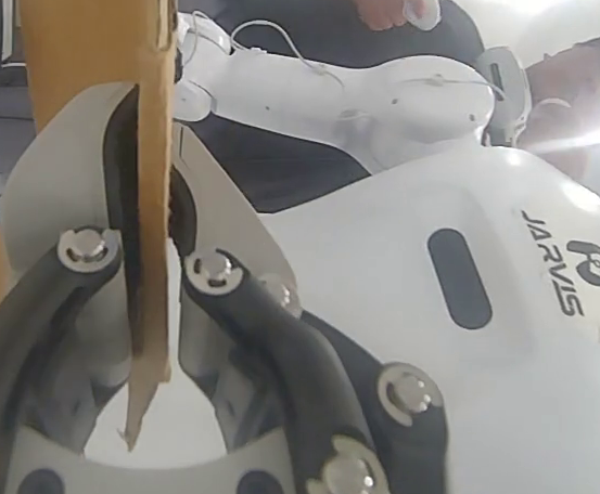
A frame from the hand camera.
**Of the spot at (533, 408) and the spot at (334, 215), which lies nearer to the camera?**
the spot at (533, 408)

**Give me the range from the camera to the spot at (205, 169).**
11.3 cm

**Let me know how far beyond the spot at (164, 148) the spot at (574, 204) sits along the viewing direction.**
31.1 cm

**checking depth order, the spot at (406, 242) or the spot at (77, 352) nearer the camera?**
the spot at (77, 352)

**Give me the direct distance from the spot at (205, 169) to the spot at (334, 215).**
33.0 cm

